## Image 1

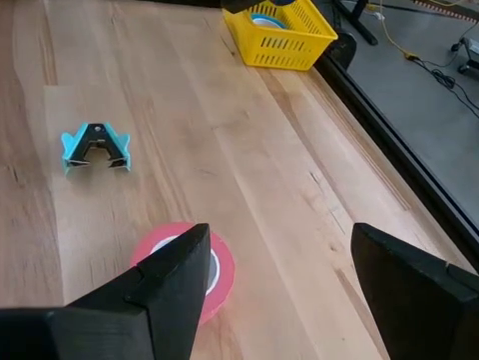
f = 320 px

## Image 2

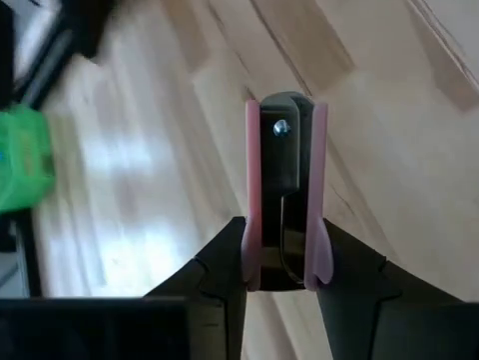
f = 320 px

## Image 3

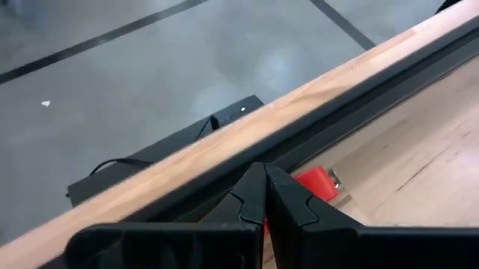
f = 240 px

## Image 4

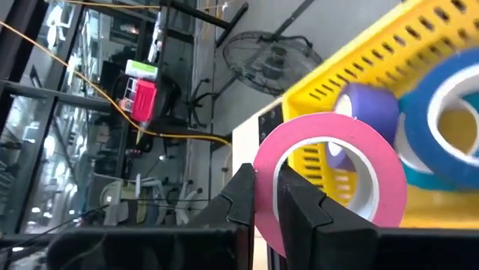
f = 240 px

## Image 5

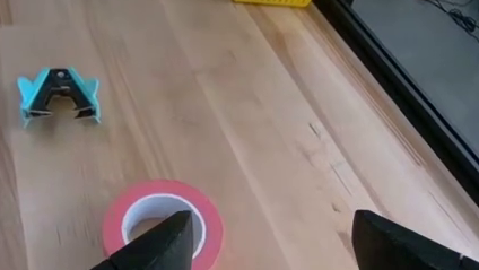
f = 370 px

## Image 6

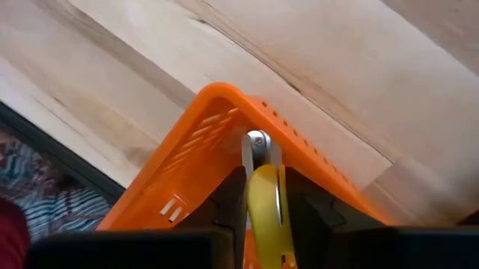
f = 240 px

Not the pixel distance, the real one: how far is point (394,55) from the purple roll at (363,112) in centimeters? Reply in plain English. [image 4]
~4.2 cm
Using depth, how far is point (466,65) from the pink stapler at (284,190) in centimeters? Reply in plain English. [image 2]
It's about 15.8 cm.
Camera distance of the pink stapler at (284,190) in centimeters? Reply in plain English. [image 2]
The depth is 8.7 cm.
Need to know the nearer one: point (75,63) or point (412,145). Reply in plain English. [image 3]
That would be point (412,145).
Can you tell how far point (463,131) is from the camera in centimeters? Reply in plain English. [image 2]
It's about 17.2 cm away.
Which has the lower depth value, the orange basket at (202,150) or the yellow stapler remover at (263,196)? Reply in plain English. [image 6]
The yellow stapler remover is nearer.
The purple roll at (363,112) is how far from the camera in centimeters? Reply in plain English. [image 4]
Roughly 14.7 cm.
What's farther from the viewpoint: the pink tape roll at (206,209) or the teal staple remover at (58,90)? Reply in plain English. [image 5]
The teal staple remover, it's more distant.
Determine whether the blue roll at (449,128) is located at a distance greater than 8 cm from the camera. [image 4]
Yes.
